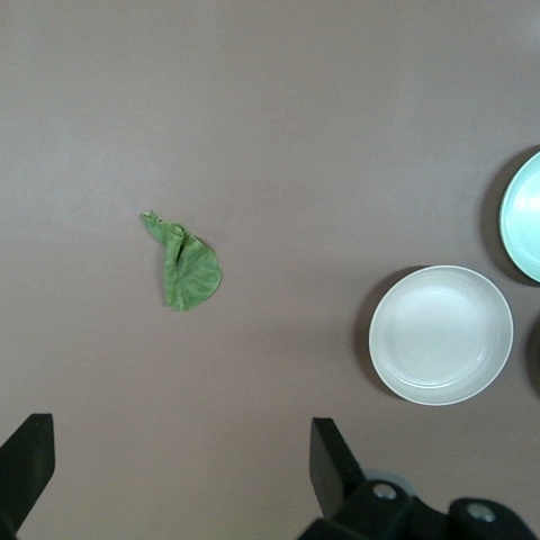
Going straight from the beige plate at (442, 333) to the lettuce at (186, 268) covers 37.4 cm.
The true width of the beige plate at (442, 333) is 19.8 cm.
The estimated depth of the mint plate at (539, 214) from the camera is 58.7 cm.
